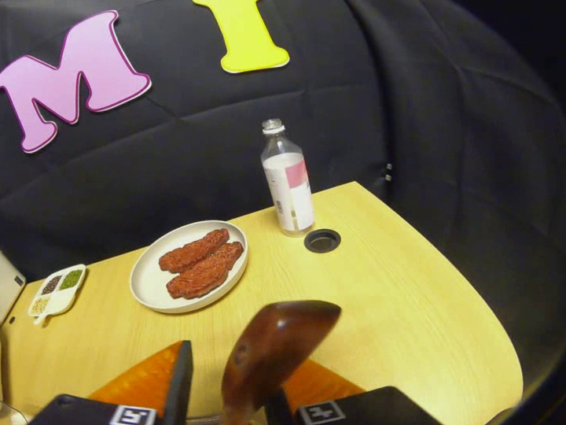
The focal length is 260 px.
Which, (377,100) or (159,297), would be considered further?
(377,100)

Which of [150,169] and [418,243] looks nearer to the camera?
[418,243]

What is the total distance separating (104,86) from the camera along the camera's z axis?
368 mm

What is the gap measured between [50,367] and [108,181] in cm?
45.8

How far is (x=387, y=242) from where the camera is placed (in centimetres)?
33.9

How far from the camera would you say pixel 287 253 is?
0.365 m

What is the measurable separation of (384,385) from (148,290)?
346mm

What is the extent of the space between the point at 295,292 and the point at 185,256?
0.195 m

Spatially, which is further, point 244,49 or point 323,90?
point 323,90

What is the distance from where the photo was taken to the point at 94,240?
50.8 cm

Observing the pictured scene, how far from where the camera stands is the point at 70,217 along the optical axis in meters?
0.456

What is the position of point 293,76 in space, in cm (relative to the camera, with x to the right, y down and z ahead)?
(4.6, -35.5, 51.1)

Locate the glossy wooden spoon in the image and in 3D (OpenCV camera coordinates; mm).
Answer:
(266, 368), at (-2, 58, 68)

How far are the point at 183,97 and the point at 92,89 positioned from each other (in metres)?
0.206

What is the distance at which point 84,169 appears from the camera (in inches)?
16.86

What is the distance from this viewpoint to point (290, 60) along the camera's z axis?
0.490 metres

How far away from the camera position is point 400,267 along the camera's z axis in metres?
0.293

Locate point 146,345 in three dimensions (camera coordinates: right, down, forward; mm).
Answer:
(-162, 192, 241)
